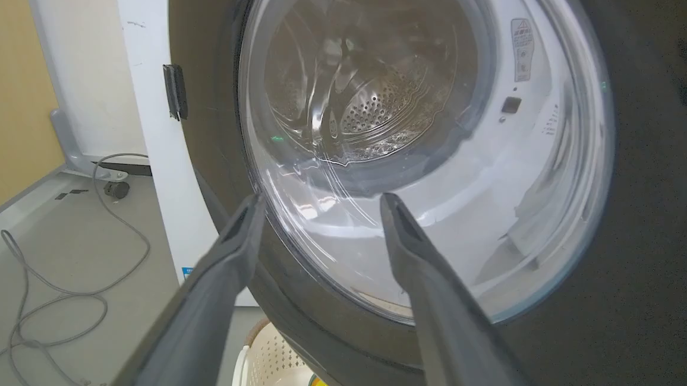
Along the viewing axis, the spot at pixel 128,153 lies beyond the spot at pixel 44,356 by 17.5 in.
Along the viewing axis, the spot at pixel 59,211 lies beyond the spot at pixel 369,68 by 15.4 in.
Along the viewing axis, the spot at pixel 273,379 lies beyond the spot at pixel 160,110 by 5.6 in.
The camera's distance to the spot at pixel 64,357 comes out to 19.2 in.
